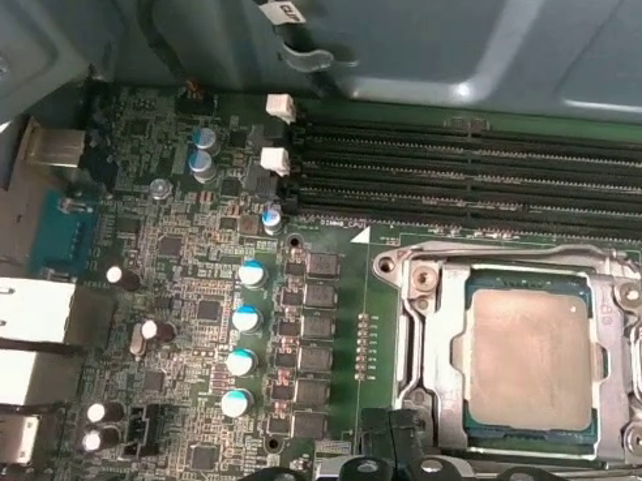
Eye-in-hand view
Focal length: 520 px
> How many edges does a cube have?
Twelve edges
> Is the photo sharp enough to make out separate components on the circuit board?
Yes, separate components can be made out, though the image is a little soft.
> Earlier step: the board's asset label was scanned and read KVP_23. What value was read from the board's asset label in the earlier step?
The asset label read KVP_23.
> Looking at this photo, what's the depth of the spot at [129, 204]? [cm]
Around 18.7 centimeters
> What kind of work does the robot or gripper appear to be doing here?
Assembling or servicing a computer
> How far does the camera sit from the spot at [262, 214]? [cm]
Around 18.3 centimeters
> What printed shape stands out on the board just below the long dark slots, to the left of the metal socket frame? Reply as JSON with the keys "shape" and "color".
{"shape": "triangle", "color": "white"}
